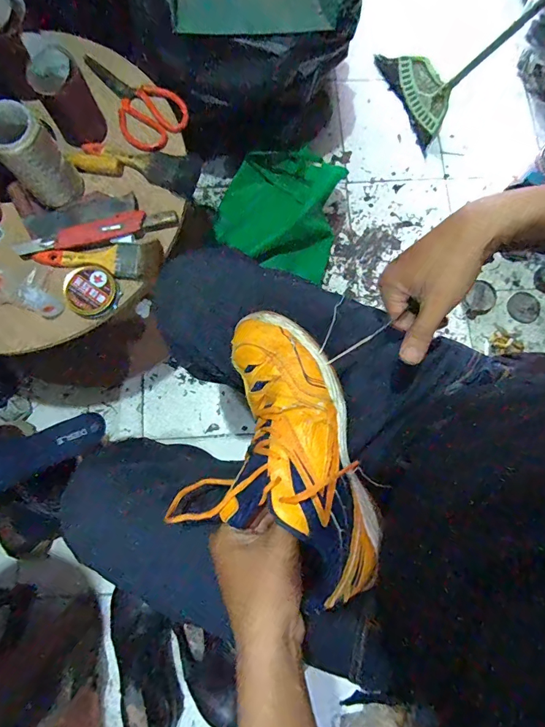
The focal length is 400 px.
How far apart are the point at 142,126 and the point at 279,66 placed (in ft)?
1.064

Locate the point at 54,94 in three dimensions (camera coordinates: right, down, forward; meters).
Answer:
(-0.301, -0.370, 0.559)

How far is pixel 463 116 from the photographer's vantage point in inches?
39.73

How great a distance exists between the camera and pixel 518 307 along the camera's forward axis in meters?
0.927

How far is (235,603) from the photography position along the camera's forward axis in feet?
0.981

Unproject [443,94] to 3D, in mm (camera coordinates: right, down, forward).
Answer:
(403, -634, 960)

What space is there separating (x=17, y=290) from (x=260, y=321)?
41.6 cm

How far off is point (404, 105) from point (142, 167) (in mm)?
767

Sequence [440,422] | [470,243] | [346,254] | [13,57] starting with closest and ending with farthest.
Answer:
[470,243] → [440,422] → [13,57] → [346,254]

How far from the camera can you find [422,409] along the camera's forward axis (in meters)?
0.417

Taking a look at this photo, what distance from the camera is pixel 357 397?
0.430 metres

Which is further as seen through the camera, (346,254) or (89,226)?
(346,254)

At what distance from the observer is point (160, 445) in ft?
2.777

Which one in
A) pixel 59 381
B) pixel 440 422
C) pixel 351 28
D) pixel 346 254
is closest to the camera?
pixel 440 422

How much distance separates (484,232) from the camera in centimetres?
33.1

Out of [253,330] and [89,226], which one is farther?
[89,226]

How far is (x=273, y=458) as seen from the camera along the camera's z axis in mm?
336

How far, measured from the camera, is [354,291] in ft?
3.051

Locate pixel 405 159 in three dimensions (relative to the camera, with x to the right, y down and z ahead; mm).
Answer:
(324, -497, 991)

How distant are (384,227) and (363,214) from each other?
0.198 ft

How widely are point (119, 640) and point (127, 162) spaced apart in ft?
2.656

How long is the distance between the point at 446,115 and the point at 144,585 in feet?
4.173

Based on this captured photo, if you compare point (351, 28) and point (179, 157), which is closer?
point (179, 157)
